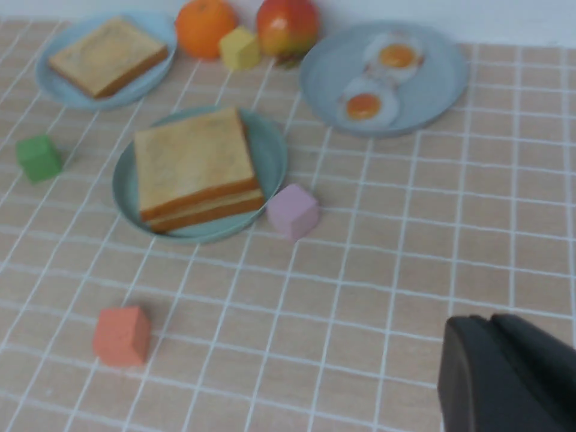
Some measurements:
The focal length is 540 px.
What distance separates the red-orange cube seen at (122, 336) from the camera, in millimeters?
I'd say 456 mm.
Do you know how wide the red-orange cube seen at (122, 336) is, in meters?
About 0.049 m, judging by the image.
